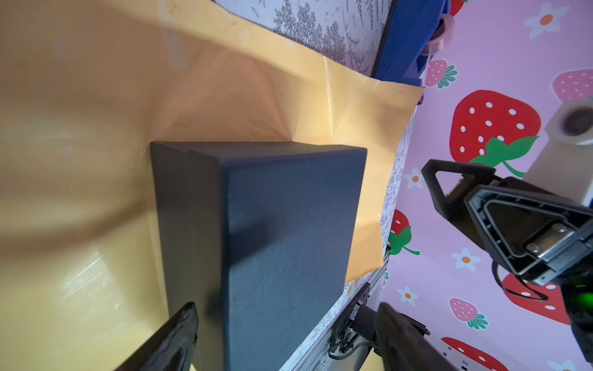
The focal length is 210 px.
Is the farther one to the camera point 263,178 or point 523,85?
point 523,85

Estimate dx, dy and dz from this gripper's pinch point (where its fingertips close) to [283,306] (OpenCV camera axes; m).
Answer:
(-0.002, 0.009, 0.025)

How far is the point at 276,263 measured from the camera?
10.4 cm

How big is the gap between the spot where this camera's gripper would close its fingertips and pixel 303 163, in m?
0.07

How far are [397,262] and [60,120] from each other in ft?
2.78

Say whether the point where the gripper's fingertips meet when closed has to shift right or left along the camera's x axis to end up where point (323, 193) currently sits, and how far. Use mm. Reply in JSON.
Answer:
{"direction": "right", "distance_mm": 22}

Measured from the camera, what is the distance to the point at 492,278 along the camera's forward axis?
571 mm

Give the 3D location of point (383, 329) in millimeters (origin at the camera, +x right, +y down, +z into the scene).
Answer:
(40, 52, 85)

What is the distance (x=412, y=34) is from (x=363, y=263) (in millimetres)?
313

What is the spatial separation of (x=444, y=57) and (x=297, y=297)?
2.449ft

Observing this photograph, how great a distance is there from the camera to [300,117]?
8.11 inches

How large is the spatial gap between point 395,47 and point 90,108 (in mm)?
354

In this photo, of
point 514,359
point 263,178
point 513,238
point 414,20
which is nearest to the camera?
point 263,178

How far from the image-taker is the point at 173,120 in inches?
4.83

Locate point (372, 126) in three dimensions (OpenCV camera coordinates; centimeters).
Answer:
(11.4, -8.5, 27.8)

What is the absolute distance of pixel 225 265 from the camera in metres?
0.08

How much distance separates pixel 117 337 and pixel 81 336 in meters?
0.02

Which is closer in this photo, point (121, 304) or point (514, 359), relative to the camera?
point (121, 304)

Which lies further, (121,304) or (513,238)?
(513,238)

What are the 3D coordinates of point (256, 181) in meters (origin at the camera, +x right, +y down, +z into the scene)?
(-0.012, -0.005, 0.080)

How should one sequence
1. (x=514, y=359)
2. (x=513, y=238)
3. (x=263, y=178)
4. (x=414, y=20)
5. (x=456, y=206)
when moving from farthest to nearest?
(x=514, y=359) > (x=414, y=20) > (x=456, y=206) > (x=513, y=238) > (x=263, y=178)

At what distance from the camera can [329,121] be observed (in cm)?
24.7

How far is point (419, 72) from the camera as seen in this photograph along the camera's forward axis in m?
0.31

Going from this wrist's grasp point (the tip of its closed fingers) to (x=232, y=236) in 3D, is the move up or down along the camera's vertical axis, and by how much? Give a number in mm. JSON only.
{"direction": "up", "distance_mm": 36}

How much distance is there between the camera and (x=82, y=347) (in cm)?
11.4

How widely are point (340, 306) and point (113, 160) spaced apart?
0.47 meters

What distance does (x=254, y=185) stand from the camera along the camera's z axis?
0.263 ft
